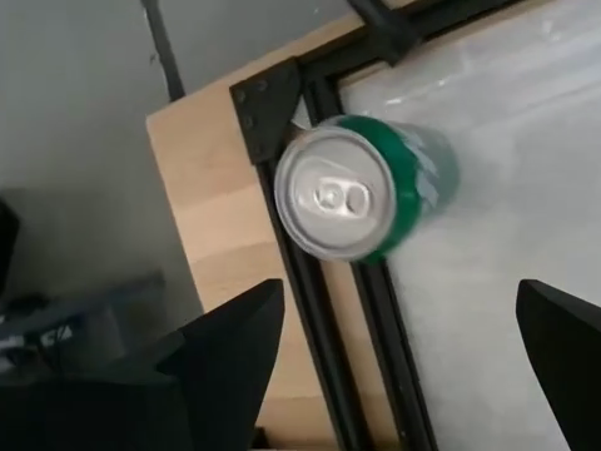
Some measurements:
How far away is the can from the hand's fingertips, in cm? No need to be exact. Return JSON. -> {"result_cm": 7}
